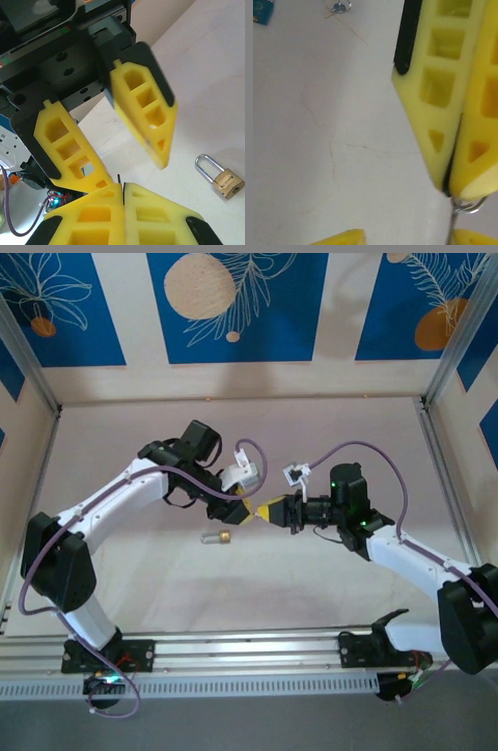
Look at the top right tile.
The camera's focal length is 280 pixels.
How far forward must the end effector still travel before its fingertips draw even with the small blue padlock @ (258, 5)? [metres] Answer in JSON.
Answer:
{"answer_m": 0.243}
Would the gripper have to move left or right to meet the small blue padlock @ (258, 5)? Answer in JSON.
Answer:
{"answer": "left"}
